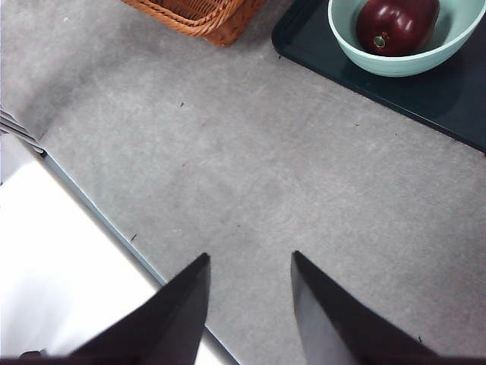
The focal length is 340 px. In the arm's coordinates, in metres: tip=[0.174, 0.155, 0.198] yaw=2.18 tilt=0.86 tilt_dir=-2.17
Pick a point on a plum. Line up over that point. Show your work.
Plum: pixel (396, 25)
Going straight down, the gripper lands at: (331, 303)
Gap right in the image ≈ 0.079 m
Gap up in the image ≈ 0.207 m
Image right, in the arm's axes = (cos(yaw), sin(yaw)) = (cos(2.18), sin(2.18)) = (-0.572, 0.820)
Image up, in the arm's axes = (-sin(yaw), cos(yaw)) = (-0.820, -0.572)
Move = gap right × image right + gap up × image up = 0.079 × (-0.572, 0.820) + 0.207 × (-0.820, -0.572) = (-0.215, -0.054) m
Goal = tip + move = (0.174, 0.155) + (-0.215, -0.054) = (-0.041, 0.101) m
Distance to move = √((-0.215)² + (-0.054)²) = 0.222 m
Lined up before the move (within 0.02 m)? 0.222 ≥ 0.02, so no
